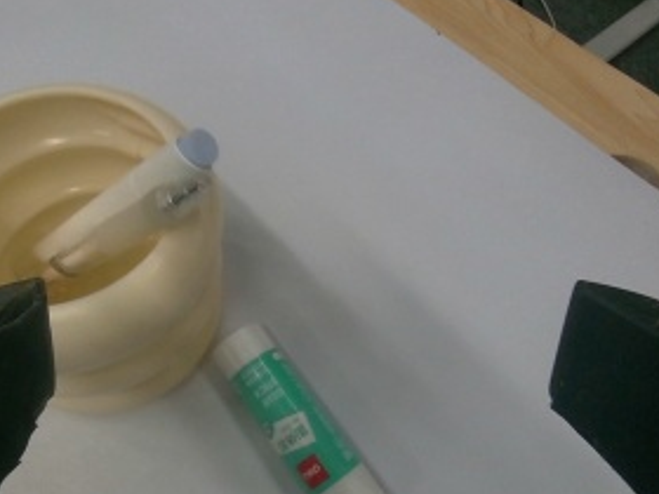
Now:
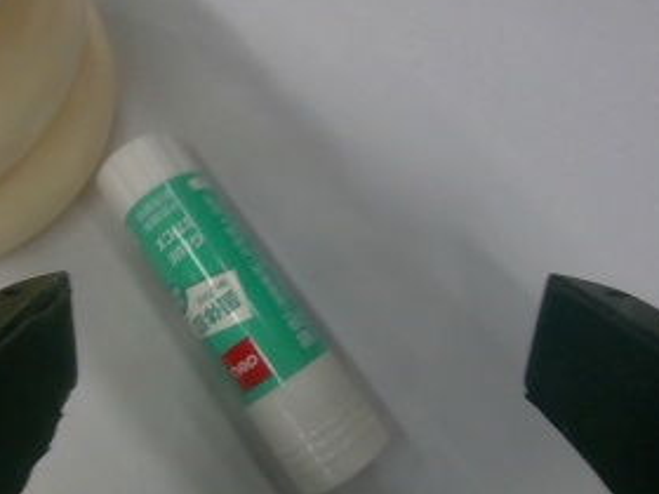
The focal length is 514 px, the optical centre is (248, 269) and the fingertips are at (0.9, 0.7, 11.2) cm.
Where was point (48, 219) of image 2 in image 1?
[184, 379]
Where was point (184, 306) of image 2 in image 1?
[271, 434]
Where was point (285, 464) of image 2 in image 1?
out of view
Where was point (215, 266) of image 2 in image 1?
[290, 409]
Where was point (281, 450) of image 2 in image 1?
out of view
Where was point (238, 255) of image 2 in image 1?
[304, 401]
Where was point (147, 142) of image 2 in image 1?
[246, 331]
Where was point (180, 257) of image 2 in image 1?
[269, 402]
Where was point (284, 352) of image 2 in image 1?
[335, 463]
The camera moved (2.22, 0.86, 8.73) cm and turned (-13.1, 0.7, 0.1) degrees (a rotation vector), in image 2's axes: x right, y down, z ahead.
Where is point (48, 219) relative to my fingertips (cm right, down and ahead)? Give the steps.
In image 1: (184, 379)
Lens distortion: small
Without the rotation = (184, 379) rotated by (13.1, -0.7, -0.1) degrees = (179, 260)
Disparity in x = 179 − 48 = 131 px
Pixels from centre = 179 − 248 = -69 px
Depth = (focal length × move right − pixels from centre × move ahead) ÷ disparity = (514 × 2.22 − (-69) × 8.73) ÷ 131 = (1141.08 − (-602.37)) ÷ 131 = 1743.45 ÷ 131 = 13.3 cm
Right of the camera = (x − centre x) × depth ÷ focal length = (48 − 248) × 13.3 ÷ 514 = -5.2 cm
Down from the camera = (y − centre y) × depth ÷ focal length = (219 − 269) × 13.3 ÷ 514 = -1.3 cm
Offset = (right, down, depth) − fingertips = (-5.2, -1.3, 13.3) − (0.9, 0.7, 11.2) = (-6.1, -2.0, 2.1) cm
Between the fingers? no
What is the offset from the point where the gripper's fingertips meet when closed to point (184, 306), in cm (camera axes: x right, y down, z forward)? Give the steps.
In image 1: (271, 434)
Lens distortion: small
Without the rotation = (271, 434) rotated by (13.1, -0.7, -0.1) degrees = (264, 311)
Disparity in x = 264 − 184 = 80 px
Pixels from centre = 264 − 248 = 16 px
Depth = (focal length × move right − pixels from centre × move ahead) ÷ disparity = (514 × 2.22 − 16 × 8.73) ÷ 80 = (1141.08 − 139.68) ÷ 80 = 1001.4 ÷ 80 = 12.5 cm
Right of the camera = (x − centre x) × depth ÷ focal length = (184 − 248) × 12.5 ÷ 514 = -1.6 cm
Down from the camera = (y − centre y) × depth ÷ focal length = (306 − 269) × 12.5 ÷ 514 = 0.9 cm
Offset = (right, down, depth) − fingertips = (-1.6, 0.9, 12.5) − (0.9, 0.7, 11.2) = (-2.5, 0.2, 1.3) cm
Between the fingers? maybe
